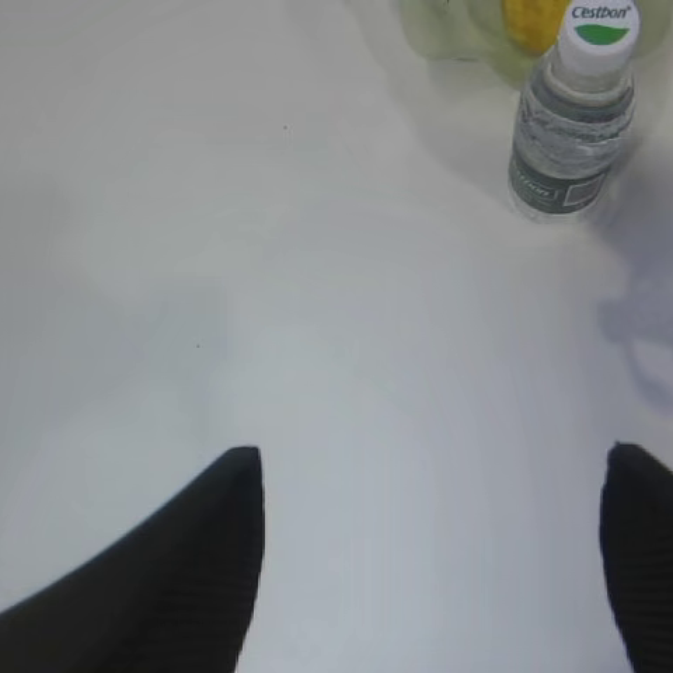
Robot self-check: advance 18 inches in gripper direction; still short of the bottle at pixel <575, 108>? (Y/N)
N
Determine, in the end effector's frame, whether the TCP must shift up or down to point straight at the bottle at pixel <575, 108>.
up
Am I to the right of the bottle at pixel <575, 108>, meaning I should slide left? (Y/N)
N
